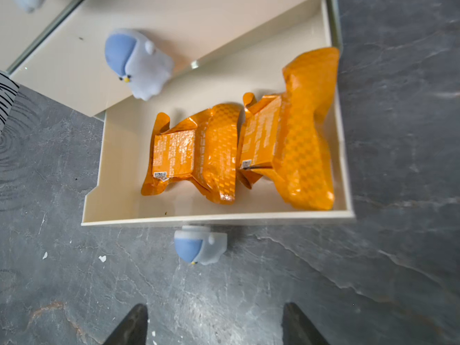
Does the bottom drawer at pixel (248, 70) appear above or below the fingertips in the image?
In the image, the bottom drawer at pixel (248, 70) is above the fingertips.
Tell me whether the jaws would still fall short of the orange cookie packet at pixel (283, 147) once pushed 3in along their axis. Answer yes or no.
no
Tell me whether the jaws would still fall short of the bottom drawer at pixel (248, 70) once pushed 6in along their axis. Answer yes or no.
no
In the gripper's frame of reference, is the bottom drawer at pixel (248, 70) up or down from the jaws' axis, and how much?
You'd move 7.7cm up.
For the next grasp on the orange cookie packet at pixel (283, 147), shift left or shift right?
Confirmed: right.
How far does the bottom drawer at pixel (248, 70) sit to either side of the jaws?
2.4cm right, approximately.
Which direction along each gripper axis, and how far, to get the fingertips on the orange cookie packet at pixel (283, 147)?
Shift 3.0cm right, 5.2cm up and 3.8cm forward.
